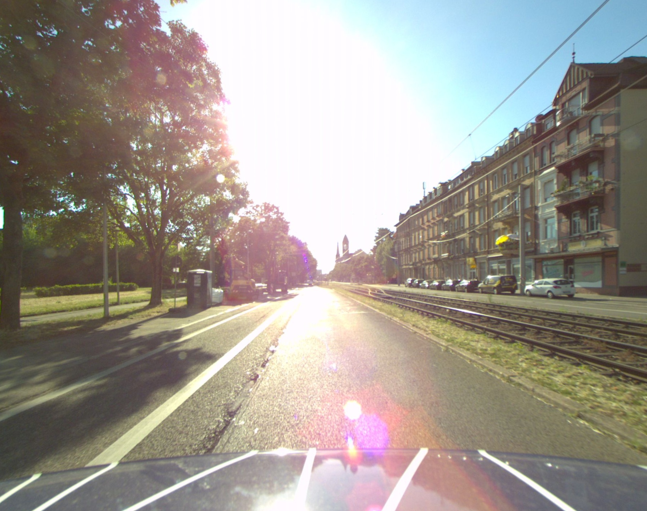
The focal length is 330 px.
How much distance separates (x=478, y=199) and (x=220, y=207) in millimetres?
37510

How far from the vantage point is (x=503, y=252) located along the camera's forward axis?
38.0 metres

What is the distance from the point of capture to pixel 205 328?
40.1ft

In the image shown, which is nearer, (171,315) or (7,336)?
(7,336)

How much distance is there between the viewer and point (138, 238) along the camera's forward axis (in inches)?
761

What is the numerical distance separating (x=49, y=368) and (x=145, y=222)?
15068 mm

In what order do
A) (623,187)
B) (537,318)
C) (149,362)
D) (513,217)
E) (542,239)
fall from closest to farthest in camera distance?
(149,362)
(537,318)
(623,187)
(542,239)
(513,217)

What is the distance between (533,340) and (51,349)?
42.3ft

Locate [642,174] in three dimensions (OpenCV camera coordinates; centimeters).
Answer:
(2282, -569, 2511)

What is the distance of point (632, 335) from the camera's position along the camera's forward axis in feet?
31.5

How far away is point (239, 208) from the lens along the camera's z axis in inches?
858

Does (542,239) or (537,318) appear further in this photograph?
(542,239)

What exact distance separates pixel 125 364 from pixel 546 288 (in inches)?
1128

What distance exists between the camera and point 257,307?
22056 millimetres

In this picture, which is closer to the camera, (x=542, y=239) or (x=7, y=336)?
(x=7, y=336)

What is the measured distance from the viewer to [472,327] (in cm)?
1138

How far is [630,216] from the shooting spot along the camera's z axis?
2489cm

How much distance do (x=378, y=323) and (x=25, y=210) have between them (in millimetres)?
12687

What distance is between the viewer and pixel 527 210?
35513 mm

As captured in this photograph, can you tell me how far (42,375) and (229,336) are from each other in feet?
16.0

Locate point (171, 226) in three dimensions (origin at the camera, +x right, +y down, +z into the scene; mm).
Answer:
(-9165, -1667, 19663)

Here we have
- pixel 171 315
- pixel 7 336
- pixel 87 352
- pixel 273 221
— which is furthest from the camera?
pixel 273 221

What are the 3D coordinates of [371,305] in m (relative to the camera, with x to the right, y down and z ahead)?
(2.79, 2.99, 19.41)
